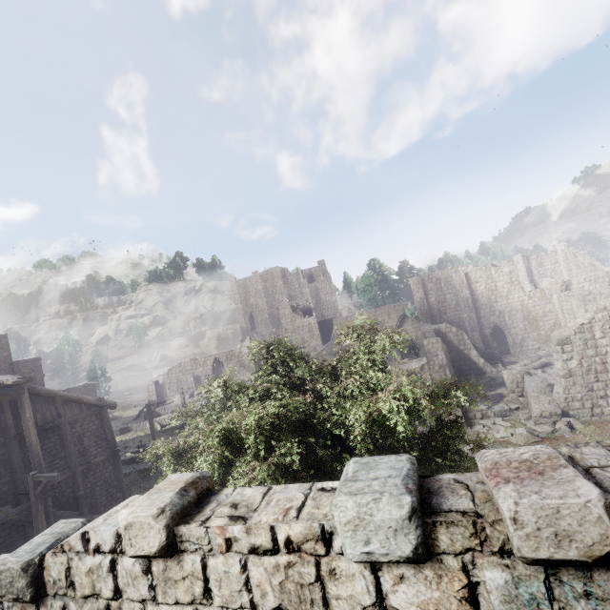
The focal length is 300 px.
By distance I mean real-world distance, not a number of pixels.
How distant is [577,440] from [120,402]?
62521 mm

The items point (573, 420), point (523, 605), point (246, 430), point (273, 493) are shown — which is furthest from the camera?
point (573, 420)

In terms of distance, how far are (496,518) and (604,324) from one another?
22.0 m

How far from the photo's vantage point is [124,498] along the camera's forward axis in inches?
762

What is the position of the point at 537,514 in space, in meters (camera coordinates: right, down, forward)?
(1.46, 1.31, 1.91)

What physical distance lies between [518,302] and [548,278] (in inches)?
160

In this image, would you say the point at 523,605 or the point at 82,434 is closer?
the point at 523,605

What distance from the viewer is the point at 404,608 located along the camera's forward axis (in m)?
2.26

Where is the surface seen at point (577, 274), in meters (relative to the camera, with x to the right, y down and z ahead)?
(34.60, -3.82, 38.78)

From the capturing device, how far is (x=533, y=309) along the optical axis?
35.2 m

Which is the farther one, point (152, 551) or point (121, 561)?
point (121, 561)

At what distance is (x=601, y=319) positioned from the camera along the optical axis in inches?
687

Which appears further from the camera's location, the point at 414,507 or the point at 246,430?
the point at 246,430

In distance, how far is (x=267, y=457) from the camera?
699 centimetres

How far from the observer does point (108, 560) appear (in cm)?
320

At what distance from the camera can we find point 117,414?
149 ft

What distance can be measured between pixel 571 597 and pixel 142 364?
88.4 metres

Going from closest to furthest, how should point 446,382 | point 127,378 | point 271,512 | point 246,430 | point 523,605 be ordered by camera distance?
point 523,605, point 271,512, point 246,430, point 446,382, point 127,378

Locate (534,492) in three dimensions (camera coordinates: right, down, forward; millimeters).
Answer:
(1486, 1214, 1978)

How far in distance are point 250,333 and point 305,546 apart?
58796mm

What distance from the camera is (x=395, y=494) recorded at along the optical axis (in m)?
2.27

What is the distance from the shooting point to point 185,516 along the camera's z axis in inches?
121

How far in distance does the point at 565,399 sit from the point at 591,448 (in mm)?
20686
